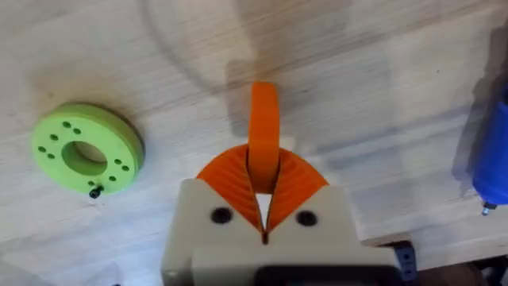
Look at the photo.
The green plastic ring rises 20 mm from the tabletop.
